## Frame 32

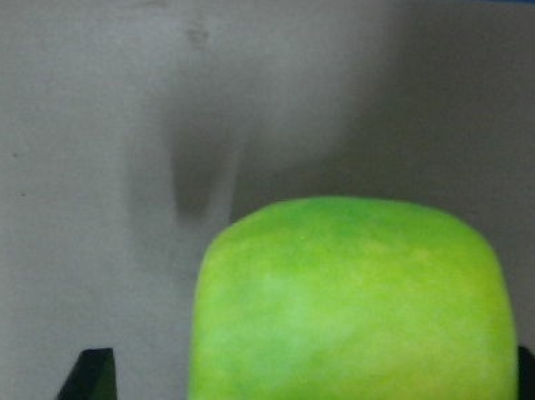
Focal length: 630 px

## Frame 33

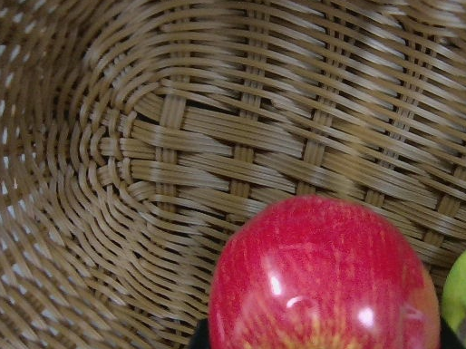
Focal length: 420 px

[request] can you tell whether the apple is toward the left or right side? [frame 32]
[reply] right
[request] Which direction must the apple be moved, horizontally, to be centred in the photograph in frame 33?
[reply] left
